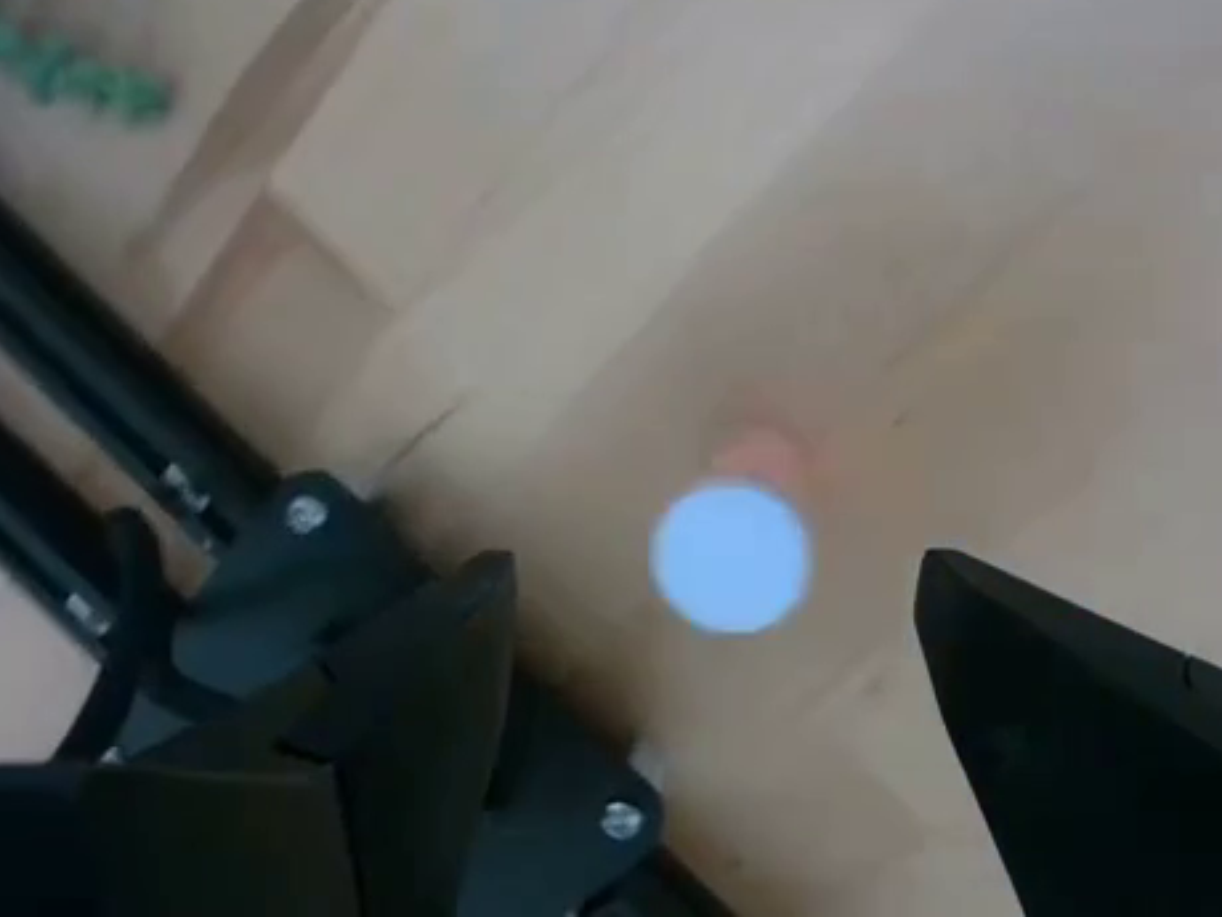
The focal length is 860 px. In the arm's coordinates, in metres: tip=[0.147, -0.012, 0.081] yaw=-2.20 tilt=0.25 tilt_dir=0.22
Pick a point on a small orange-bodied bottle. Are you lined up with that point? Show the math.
Small orange-bodied bottle: pixel (737, 551)
Spot straight below the gripper: (737, 519)
Gap right in the image ≈ 0.001 m
Gap up in the image ≈ -0.006 m
Image right, in the arm's axes = (cos(yaw), sin(yaw)) = (cos(-2.20), sin(-2.20)) = (-0.589, -0.808)
Image up, in the arm's axes = (-sin(yaw), cos(yaw)) = (0.808, -0.589)
Move = gap right × image right + gap up × image up = 0.001 × (-0.589, -0.808) + (-0.006) × (0.808, -0.589) = (-0.005, 0.003) m
Target = tip + move = (0.147, -0.012) + (-0.005, 0.003) = (0.142, -0.009) m
Length of the move = √((-0.005)² + 0.003²) = 0.006 m
Lined up (within 0.02 m)? 0.006 < 0.02, so yes
